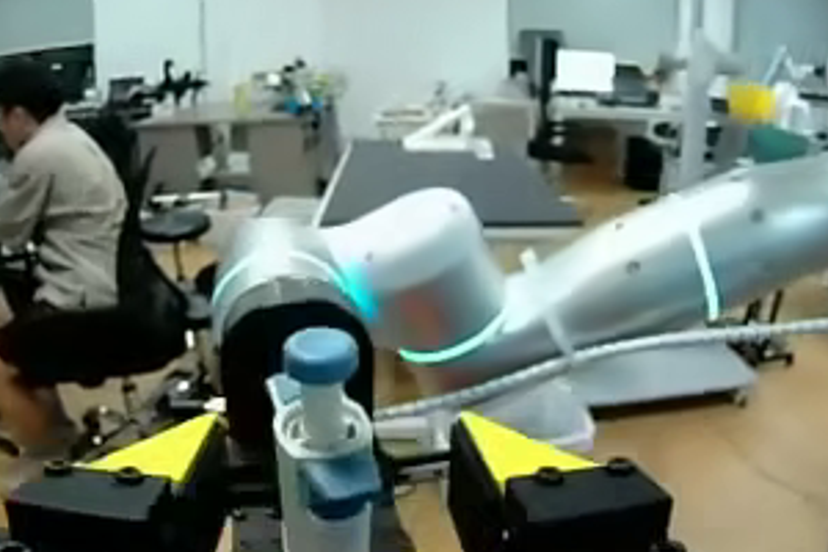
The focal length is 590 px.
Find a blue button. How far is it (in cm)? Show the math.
Position in the image: (321, 354)
Edge pixels: (285, 357), (357, 357)
Apparent span = 357 − 285 = 72 px
Actual span ≈ 1.7 cm
Depth = focal length × actual span ÷ apparent span = 590 × 1.7 ÷ 72 = 13.9 cm
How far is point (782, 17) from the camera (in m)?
4.280
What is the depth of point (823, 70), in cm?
389.2
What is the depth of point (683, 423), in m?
1.653
